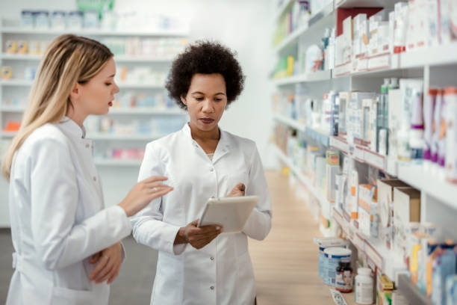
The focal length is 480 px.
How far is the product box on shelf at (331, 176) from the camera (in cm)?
283.4
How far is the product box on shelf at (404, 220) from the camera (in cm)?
172.3
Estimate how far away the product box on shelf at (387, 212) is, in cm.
190.4
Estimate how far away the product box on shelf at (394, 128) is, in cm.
170.9
